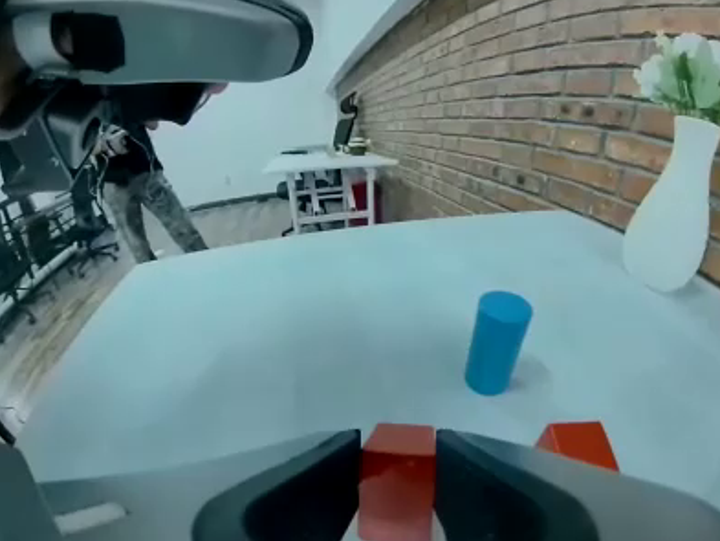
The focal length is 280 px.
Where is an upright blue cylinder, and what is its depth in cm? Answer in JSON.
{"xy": [495, 342], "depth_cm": 14.7}
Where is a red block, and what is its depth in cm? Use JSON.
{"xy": [396, 490], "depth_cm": 10.1}
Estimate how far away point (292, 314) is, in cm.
23.5
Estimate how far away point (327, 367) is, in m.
0.186
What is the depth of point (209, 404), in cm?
15.5
